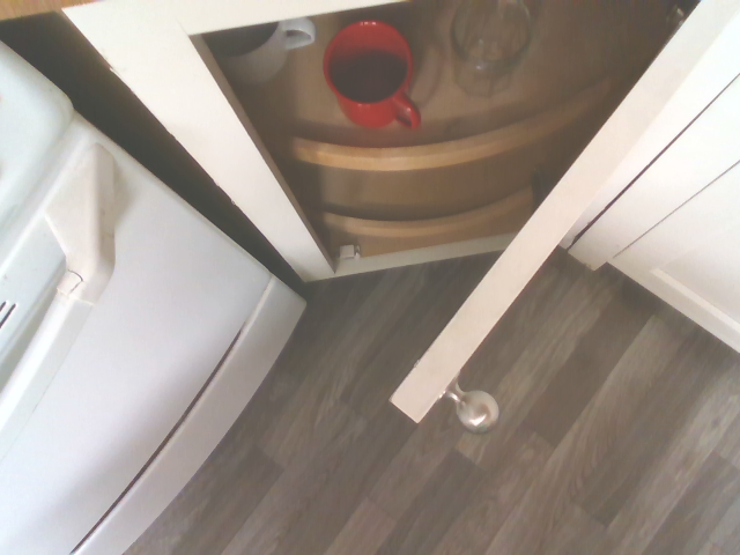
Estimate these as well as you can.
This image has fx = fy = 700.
[request] I want to know how far the spot at (357, 57) is from the camera. Report lengths in centimeters. Use a full sentence.
[reply] Relative to the camera, the spot at (357, 57) sits at a depth of 73.9 cm.
[request] How much distance separates the camera from the red mug @ (370, 72) (centimeters)? Use a full sentence.
[reply] Along the camera's viewing axis, the red mug @ (370, 72) is 75.2 cm out.
[request] How much further from the camera does the spot at (560, 470) appear to be than the spot at (467, 330) (centimeters)? Use a full sentence.
[reply] Along the optical axis, the spot at (560, 470) is offset behind the spot at (467, 330) by 73.2 cm.
[request] the spot at (371, 420) further than 70 cm from cam
Reply YES or NO.
[reply] YES.
[request] Estimate the distance from the camera to the spot at (12, 124). Report lengths in centimeters. Use a full sentence.
[reply] The spot at (12, 124) sits 42.4 cm from the camera.
